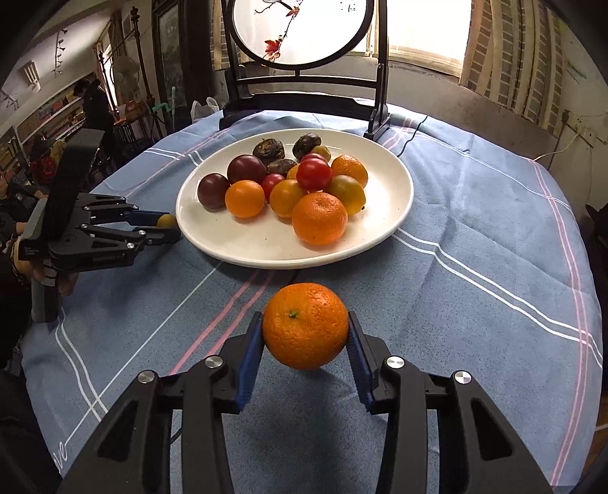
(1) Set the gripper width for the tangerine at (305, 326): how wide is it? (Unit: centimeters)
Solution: 4.1
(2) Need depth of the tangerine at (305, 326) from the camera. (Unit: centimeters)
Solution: 9.9
